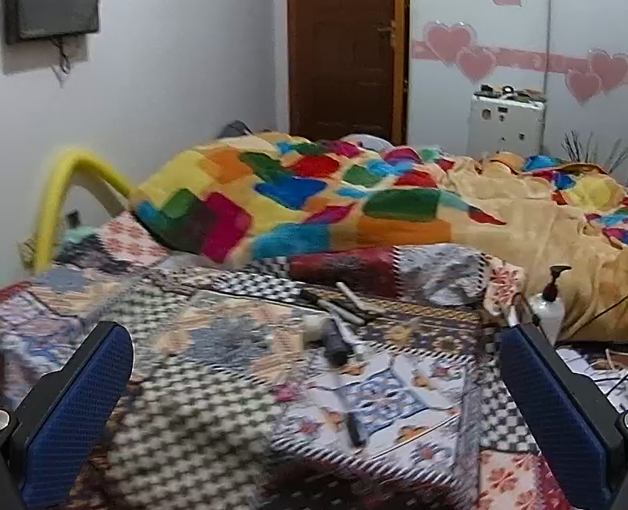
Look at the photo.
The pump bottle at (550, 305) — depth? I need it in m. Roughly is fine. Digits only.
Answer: 0.64
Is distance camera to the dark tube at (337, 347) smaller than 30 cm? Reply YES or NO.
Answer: NO
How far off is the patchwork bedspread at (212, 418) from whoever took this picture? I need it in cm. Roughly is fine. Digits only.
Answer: 50
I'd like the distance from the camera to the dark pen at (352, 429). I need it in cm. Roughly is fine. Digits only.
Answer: 49
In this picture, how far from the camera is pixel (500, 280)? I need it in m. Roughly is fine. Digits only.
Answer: 0.70
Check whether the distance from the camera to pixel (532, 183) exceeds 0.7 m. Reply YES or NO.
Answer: YES
